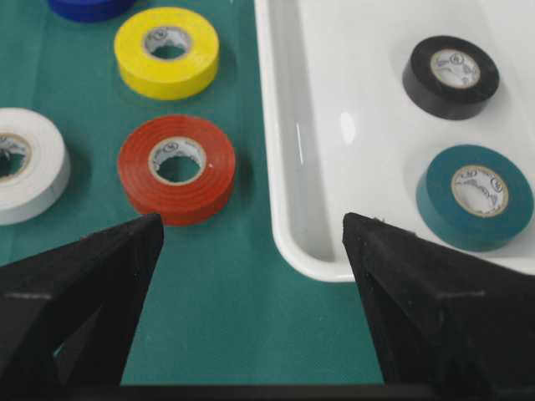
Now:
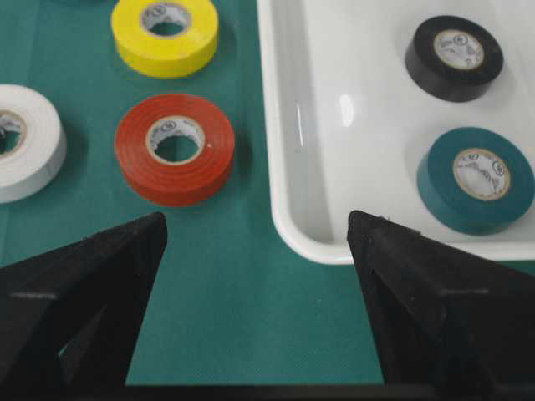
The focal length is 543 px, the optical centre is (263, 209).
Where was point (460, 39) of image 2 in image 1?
[456, 58]
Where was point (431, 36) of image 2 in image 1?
[428, 55]
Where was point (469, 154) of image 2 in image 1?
[467, 171]
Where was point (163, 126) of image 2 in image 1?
[165, 147]
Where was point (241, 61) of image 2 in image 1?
[241, 82]
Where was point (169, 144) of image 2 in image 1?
[171, 164]
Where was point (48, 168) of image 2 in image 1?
[52, 189]
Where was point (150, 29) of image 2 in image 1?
[152, 53]
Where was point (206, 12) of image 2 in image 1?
[207, 36]
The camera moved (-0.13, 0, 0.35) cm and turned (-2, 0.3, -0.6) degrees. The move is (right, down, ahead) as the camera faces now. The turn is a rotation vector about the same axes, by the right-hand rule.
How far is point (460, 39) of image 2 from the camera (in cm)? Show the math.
Match in image 1: (456, 58)
Lens distortion: small
With the camera's turn undone = (456, 58) rotated by (2, -0.3, 0.6) degrees = (456, 40)
Parallax in x = 456 − 460 = -4 px, too small to triangulate
Estimated depth ≈ 39.2 cm
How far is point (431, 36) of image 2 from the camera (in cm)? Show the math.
Match in image 1: (428, 55)
Lens distortion: small
With the camera's turn undone = (428, 55) rotated by (2, -0.3, 0.6) degrees = (428, 36)
Parallax in x = 428 − 431 = -3 px, too small to triangulate
Estimated depth ≈ 38.9 cm
